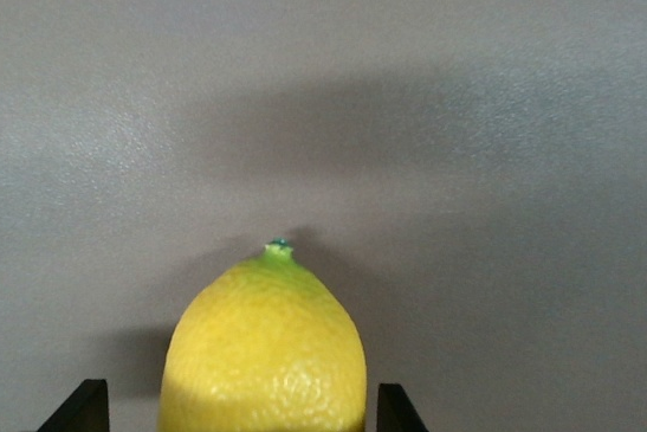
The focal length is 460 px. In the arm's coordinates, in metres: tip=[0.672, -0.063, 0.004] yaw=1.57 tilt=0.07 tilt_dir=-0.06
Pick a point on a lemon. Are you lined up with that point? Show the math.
Lemon: pixel (263, 393)
Where the gripper would land: (243, 405)
Offset right in the picture: about 0.008 m
Offset up in the picture: about 0.028 m
Picture right, in the arm's axes = (cos(yaw), sin(yaw)) = (cos(1.57), sin(1.57)) = (0.001, 1.000)
Picture up, in the arm's axes = (-sin(yaw), cos(yaw)) = (-1.000, 0.001)
Move = offset right * picture right + offset up * picture up = 0.008 * (0.001, 1.000) + 0.028 * (-1.000, 0.001) = (-0.028, 0.008) m
Goal = tip + move = (0.672, -0.063) + (-0.028, 0.008) = (0.644, -0.055) m
Length of the move = sqrt((-0.028)^2 + 0.008^2) = 0.029 m
Lined up (within 0.02 m)? 0.029 >= 0.02, so no
